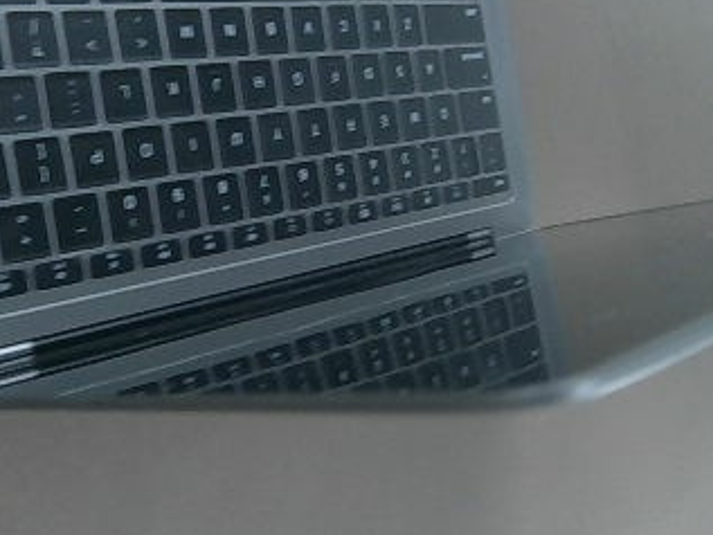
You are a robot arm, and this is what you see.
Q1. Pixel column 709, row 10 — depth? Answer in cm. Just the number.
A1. 63.2

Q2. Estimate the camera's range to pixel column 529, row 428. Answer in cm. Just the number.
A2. 48.2

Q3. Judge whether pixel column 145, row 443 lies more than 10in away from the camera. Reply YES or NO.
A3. YES

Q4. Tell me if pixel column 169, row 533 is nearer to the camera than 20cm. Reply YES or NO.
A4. NO

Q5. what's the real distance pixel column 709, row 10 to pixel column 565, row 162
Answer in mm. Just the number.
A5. 185

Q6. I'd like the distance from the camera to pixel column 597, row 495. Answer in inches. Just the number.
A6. 20.3

